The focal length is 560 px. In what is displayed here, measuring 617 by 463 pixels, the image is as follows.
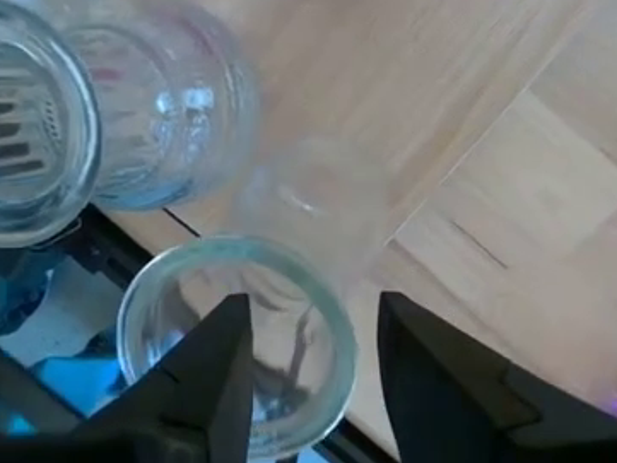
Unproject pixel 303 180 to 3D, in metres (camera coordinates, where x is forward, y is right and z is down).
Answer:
(0.239, -0.003, -0.022)

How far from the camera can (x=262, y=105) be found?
0.233 m

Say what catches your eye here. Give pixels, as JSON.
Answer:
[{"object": "clear vase", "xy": [170, 339]}]

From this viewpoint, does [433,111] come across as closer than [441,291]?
Yes

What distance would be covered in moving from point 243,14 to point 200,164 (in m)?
0.088

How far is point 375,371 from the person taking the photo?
1.032 ft

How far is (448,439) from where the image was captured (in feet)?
0.261

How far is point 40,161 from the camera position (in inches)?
4.38

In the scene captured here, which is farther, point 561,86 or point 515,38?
point 561,86

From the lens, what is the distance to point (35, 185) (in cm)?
11.2

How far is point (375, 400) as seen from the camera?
0.320 m

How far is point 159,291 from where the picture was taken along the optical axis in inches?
4.12

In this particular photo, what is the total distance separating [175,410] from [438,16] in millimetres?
196

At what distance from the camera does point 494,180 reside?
277 mm

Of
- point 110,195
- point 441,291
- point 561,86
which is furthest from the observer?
point 441,291

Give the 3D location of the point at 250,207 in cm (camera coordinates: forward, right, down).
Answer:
(24.5, -2.6, -1.1)

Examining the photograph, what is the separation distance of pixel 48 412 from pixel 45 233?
0.141 feet

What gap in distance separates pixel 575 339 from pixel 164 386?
0.278 m
